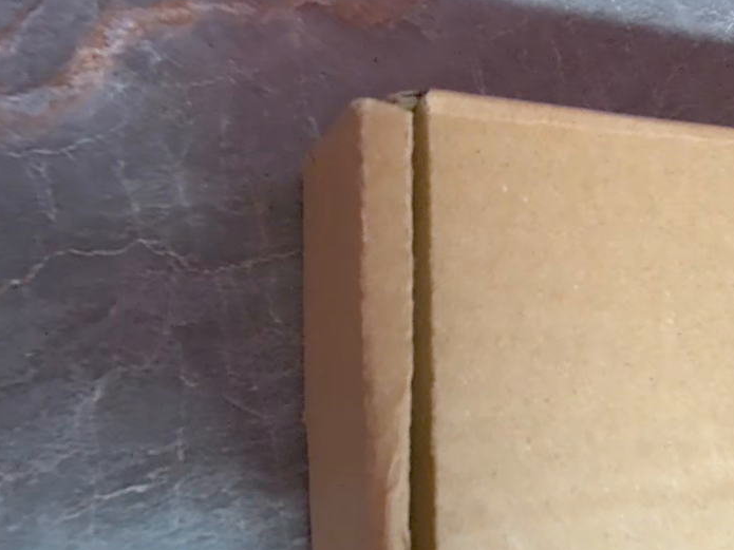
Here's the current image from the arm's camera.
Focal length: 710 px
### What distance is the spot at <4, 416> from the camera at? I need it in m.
Its depth is about 0.138 meters.

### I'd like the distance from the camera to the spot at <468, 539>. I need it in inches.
The spot at <468, 539> sits about 4.4 inches away.

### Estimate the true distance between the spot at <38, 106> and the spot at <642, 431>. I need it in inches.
It's about 5.1 inches.

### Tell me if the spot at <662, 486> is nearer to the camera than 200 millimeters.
yep

